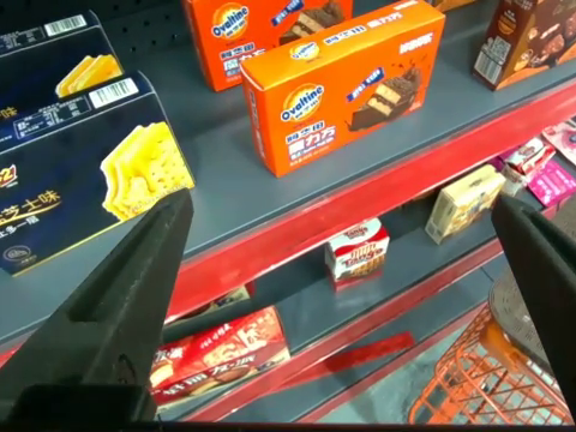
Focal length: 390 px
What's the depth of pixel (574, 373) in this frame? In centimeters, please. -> Roughly 8.0 cm
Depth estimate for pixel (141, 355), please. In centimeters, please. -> Roughly 8.8 cm
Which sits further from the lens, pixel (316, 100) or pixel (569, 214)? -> Pixel (569, 214)
